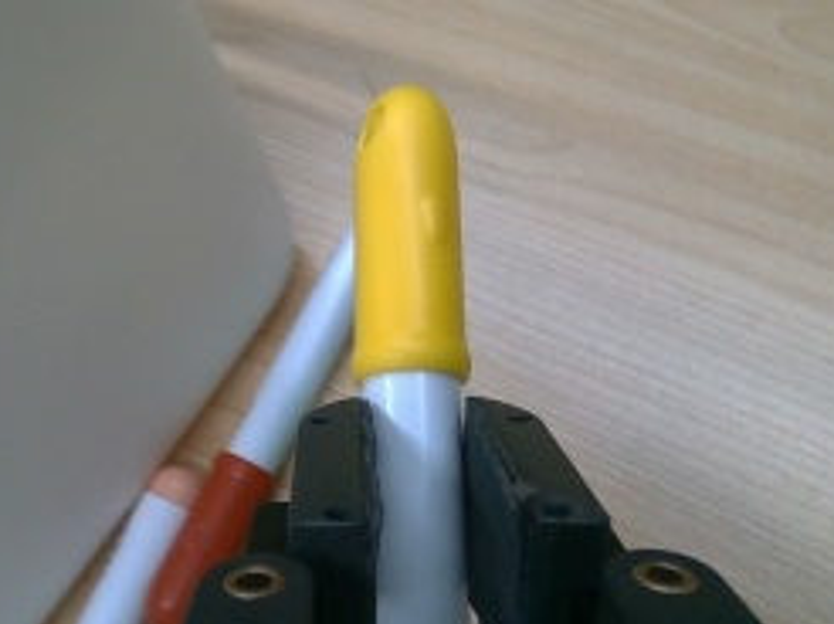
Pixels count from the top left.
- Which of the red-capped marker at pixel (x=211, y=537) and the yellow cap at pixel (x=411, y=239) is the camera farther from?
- the red-capped marker
